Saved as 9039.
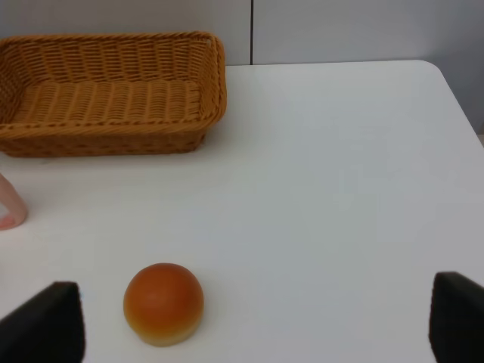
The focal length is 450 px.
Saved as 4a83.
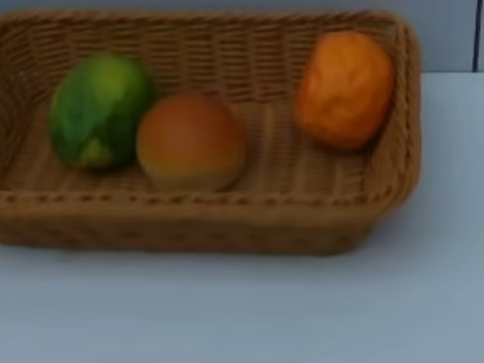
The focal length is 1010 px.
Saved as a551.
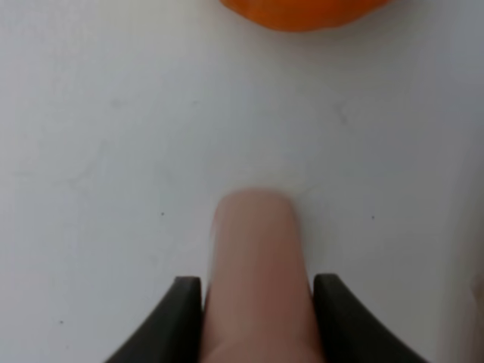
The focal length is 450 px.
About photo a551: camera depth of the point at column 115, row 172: 16 cm.
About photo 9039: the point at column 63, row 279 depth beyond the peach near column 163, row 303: 7 cm.
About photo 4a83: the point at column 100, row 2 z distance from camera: 72 cm.
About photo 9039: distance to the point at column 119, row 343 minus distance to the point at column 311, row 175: -13 cm.
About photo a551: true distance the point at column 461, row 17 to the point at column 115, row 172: 13 cm.
